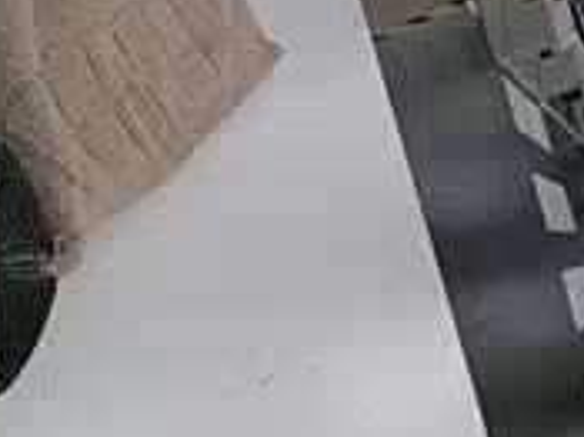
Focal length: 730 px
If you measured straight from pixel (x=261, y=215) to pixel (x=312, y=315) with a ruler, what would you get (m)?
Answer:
Estimated: 0.067 metres.
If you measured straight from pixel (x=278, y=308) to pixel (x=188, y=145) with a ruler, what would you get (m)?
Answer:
Estimated: 0.102 metres.
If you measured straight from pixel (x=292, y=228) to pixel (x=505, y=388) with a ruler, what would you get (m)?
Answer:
Estimated: 3.693 metres.
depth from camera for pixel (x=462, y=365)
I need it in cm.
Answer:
Pixel (x=462, y=365) sits about 61.4 centimetres away.
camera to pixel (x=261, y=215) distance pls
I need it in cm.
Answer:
I'd estimate 42.3 centimetres.
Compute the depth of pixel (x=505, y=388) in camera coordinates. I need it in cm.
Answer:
I'd estimate 383.5 centimetres.
